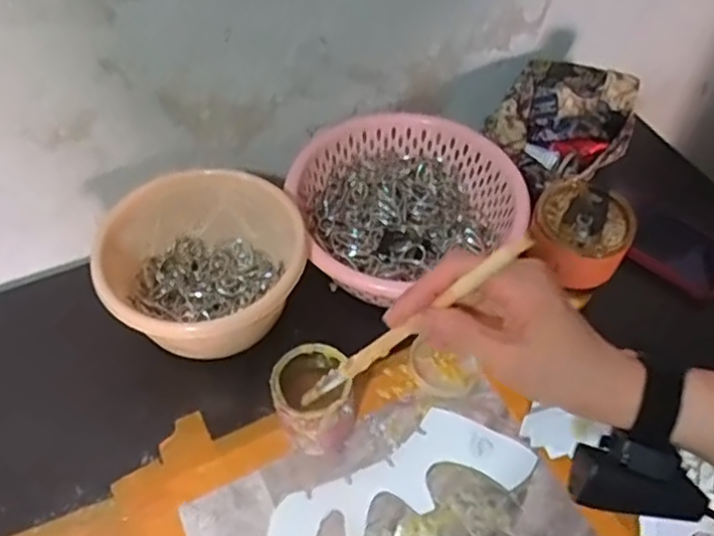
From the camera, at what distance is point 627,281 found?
2.262 feet

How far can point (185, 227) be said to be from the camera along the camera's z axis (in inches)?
26.04

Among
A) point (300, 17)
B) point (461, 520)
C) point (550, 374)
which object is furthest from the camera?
point (300, 17)

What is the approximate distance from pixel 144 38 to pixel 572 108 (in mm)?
417

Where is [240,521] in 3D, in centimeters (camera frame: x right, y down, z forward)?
(-9.0, 19.6, 52.8)

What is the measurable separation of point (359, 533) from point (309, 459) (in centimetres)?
7.9

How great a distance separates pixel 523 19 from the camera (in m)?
0.69

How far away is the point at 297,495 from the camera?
1.769ft

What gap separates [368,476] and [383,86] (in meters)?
0.38

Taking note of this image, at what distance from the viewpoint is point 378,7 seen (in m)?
0.63

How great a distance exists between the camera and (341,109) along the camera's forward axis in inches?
27.27

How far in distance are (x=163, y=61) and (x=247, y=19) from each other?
0.261 feet

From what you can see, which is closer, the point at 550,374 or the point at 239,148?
the point at 550,374

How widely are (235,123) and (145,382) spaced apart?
0.28m

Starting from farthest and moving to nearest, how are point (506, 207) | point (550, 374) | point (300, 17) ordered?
point (506, 207), point (300, 17), point (550, 374)

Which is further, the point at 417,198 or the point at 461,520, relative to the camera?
the point at 417,198

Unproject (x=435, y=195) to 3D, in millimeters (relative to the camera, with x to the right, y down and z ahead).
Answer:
(80, -74, 697)

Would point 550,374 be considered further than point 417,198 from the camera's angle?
No

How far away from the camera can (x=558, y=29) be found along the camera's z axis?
2.357 feet

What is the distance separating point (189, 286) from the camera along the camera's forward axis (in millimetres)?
630

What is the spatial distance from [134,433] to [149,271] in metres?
0.19

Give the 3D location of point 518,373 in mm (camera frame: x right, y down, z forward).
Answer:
(92, 60, 388)

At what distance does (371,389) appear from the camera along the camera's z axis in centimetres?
60.1
